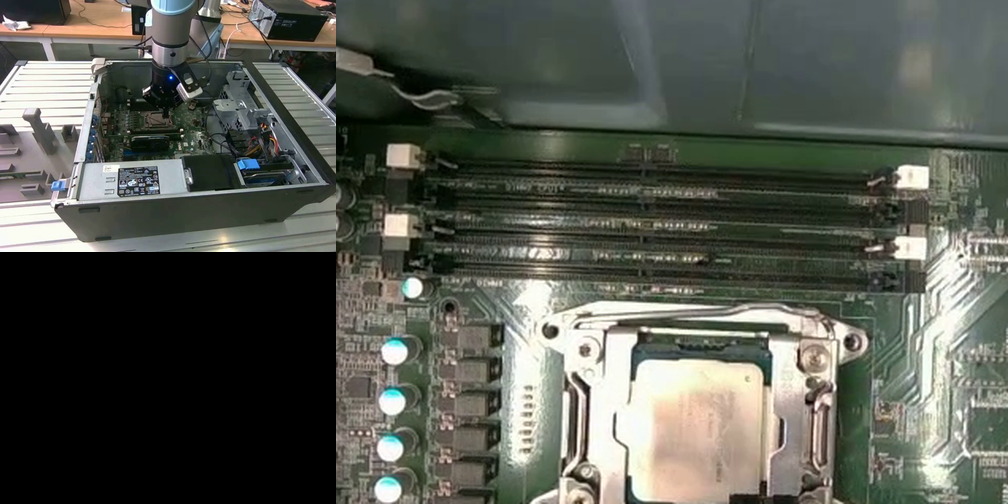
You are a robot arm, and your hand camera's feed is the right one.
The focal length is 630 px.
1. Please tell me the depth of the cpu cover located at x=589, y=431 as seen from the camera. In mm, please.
190 millimetres
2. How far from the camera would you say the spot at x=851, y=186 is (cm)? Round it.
19 centimetres
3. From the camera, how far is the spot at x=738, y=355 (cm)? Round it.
19 centimetres
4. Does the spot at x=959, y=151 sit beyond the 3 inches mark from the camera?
Yes
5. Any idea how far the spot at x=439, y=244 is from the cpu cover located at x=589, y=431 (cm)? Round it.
7 centimetres
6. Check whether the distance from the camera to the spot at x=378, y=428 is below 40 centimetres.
Yes
